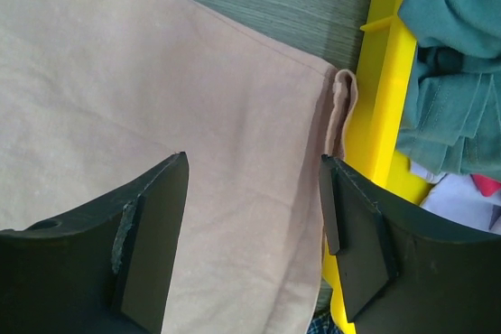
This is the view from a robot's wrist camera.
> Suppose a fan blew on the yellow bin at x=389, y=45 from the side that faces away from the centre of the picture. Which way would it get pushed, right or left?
left
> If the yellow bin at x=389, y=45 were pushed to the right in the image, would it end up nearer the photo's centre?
no
